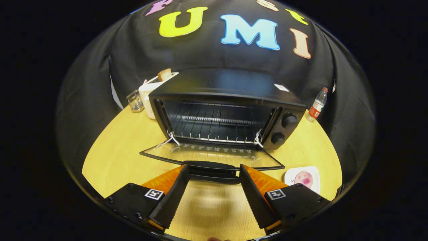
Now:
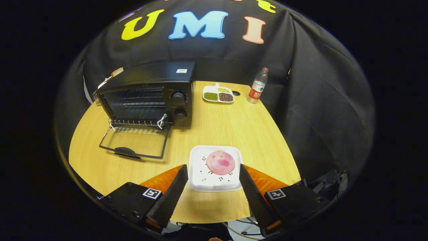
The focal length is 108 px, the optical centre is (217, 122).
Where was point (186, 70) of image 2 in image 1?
[284, 87]
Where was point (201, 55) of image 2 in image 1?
[258, 66]
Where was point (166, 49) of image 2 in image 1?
[219, 55]
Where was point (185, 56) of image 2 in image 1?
[239, 66]
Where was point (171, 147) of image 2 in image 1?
hidden
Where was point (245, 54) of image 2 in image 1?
[297, 68]
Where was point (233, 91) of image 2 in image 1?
hidden
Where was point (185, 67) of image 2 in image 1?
[275, 82]
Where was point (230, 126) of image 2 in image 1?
[305, 146]
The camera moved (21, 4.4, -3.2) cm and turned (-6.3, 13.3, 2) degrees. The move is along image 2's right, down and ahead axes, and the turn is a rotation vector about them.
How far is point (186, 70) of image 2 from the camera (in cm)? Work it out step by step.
Match in image 1: (284, 87)
Lens distortion: too large to triangulate
Estimated depth: about 28.2 cm
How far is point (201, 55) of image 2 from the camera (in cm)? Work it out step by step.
Match in image 1: (258, 66)
Lens distortion: too large to triangulate
Estimated depth: about 54.5 cm
